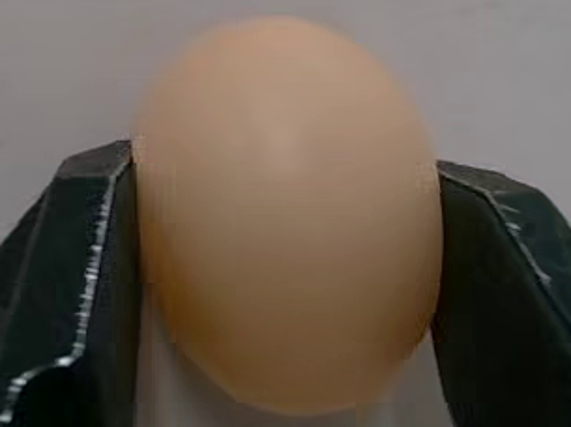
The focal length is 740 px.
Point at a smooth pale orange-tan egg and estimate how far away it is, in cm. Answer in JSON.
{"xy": [292, 235], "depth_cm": 7.7}
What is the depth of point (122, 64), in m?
0.112
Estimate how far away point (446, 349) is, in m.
0.083
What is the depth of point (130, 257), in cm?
8.3
